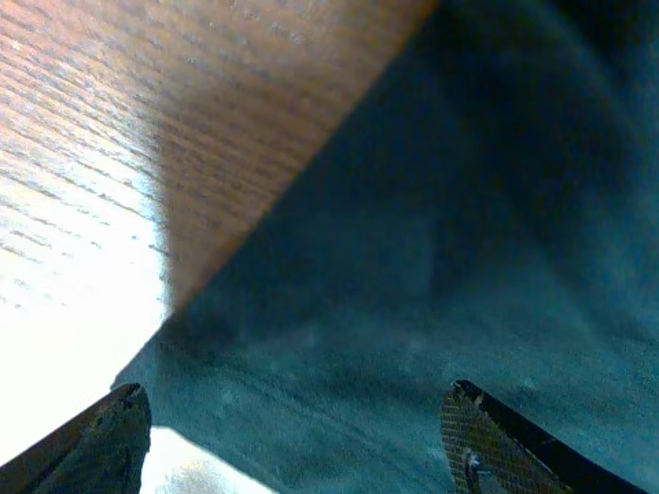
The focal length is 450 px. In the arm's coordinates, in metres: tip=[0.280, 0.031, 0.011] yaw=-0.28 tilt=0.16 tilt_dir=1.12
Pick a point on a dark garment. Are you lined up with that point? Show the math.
Dark garment: pixel (490, 247)
Going straight down, the gripper lands at: (291, 343)
Error right in the picture ≈ 0.050 m
Error up in the picture ≈ 0.028 m
Picture right, in the arm's axes = (cos(yaw), sin(yaw)) = (cos(-0.28), sin(-0.28)) = (0.961, -0.276)
Picture up, in the arm's axes = (-sin(yaw), cos(yaw)) = (0.276, 0.961)
Move = error right * picture right + error up * picture up = 0.050 * (0.961, -0.276) + 0.028 * (0.276, 0.961) = (0.056, 0.013) m
New position = tip + move = (0.280, 0.031) + (0.056, 0.013) = (0.336, 0.044) m
Length of the move = sqrt(0.056^2 + 0.013^2) = 0.057 m
Lined up (within 0.02 m)? 0.057 >= 0.02, so no
